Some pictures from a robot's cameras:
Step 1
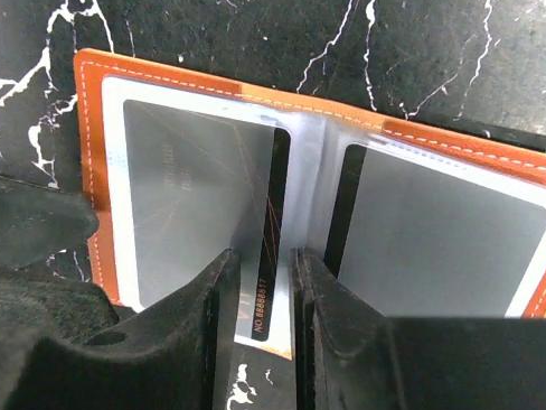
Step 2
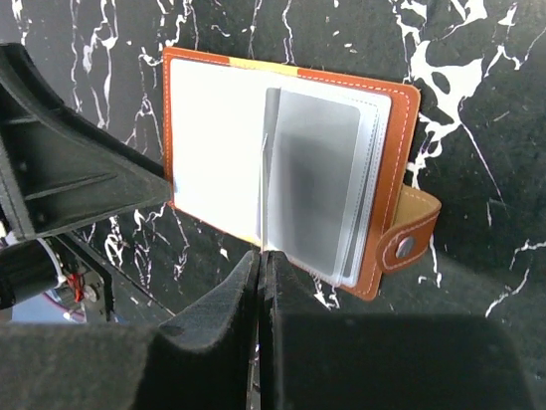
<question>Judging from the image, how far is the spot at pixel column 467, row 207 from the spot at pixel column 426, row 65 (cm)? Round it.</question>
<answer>6</answer>
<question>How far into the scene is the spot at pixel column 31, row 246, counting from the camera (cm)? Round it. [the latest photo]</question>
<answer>42</answer>
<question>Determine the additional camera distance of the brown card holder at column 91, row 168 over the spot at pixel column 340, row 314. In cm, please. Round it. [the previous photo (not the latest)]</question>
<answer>7</answer>
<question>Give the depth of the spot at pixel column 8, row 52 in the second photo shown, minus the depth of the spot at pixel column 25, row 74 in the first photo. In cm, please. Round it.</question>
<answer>6</answer>
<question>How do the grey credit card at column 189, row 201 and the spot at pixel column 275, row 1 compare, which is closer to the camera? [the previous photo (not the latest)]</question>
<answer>spot at pixel column 275, row 1</answer>
